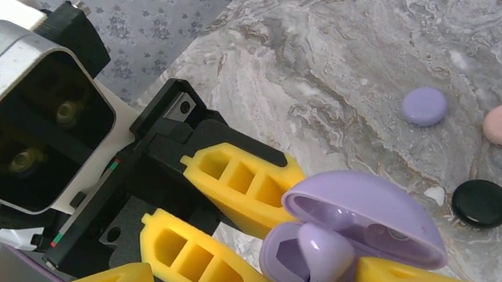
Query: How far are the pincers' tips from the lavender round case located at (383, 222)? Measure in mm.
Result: Estimated at 39 mm.
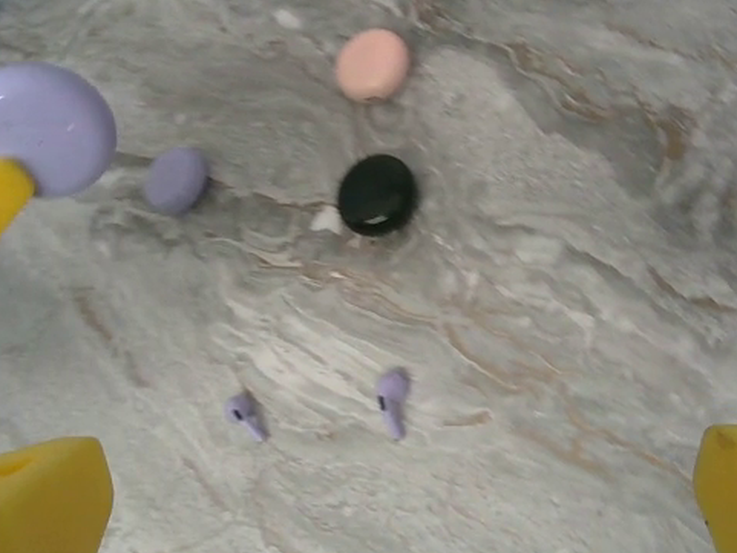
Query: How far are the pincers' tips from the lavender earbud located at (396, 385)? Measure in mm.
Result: Estimated at 220 mm.
